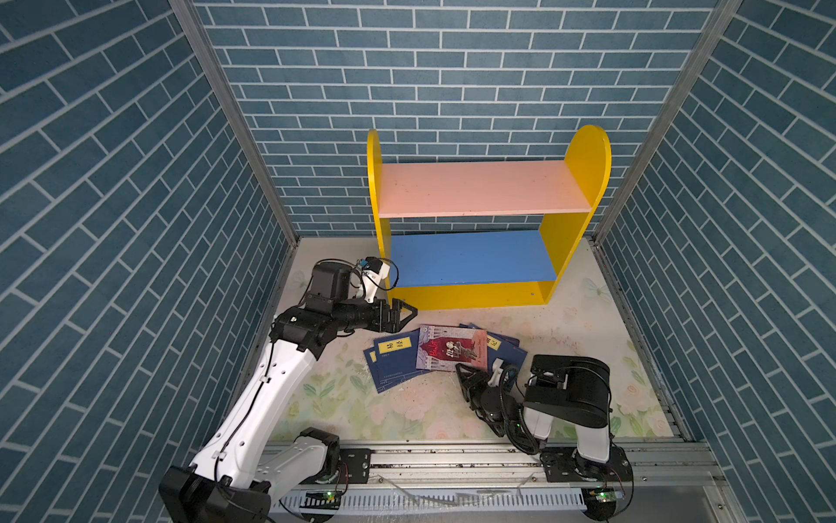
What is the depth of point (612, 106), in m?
0.908
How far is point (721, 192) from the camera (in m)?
0.747
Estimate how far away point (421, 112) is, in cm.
91.4
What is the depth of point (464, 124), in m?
0.942
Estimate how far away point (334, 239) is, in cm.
127.4
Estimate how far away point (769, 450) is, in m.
0.633
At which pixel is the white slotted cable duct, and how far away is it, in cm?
(374, 496), 71.6 cm
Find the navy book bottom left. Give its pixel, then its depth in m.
(370, 354), 0.927 m
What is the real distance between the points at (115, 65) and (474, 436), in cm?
105.2
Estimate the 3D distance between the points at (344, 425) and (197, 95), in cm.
89.8
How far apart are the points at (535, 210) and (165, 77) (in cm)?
85.9
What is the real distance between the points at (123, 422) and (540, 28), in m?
1.191
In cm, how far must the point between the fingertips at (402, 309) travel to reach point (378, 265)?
12.4
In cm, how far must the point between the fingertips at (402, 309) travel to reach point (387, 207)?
23.4
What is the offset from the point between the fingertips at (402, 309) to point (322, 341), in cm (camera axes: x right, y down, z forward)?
-10.5, 2.3, -21.6
